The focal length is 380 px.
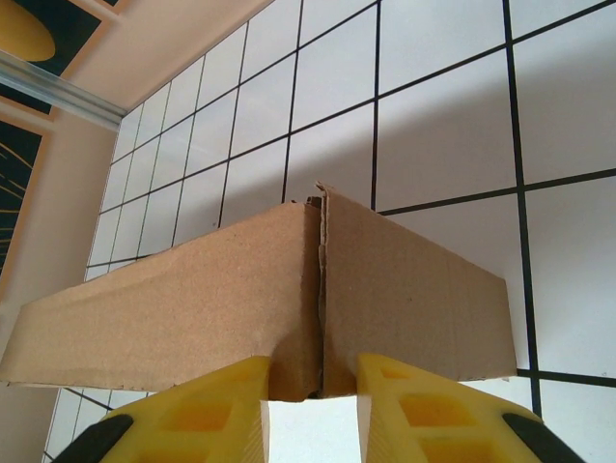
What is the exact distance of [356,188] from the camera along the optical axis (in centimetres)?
30.0

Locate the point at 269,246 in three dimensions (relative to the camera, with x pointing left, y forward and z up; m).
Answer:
(0.010, 0.103, -0.004)

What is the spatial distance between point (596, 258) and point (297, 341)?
17.3cm

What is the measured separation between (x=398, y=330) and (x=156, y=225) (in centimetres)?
47.8

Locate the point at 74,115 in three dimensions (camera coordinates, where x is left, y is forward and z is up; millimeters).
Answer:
(466, 757, 232)

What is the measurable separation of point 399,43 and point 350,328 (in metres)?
0.28

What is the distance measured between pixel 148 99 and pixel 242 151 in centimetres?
38.1

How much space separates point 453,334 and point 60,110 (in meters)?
0.85

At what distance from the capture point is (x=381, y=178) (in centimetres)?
28.5

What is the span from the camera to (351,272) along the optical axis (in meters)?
0.10

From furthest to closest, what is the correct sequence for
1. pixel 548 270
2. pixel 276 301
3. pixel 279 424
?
pixel 279 424
pixel 548 270
pixel 276 301

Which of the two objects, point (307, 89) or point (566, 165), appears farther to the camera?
point (307, 89)

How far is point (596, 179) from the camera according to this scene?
19.3 cm

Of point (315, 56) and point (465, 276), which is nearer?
point (465, 276)

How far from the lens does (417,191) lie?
26.2cm

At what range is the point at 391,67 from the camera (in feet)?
1.01

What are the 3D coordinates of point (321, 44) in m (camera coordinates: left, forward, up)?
(-0.013, 0.376, 0.184)

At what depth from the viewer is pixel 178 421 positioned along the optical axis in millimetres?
67

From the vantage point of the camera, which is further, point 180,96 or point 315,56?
point 180,96

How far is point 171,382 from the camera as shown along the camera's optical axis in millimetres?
119

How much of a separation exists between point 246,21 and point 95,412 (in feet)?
1.85

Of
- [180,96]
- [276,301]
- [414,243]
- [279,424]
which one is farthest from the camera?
[180,96]

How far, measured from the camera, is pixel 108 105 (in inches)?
30.73
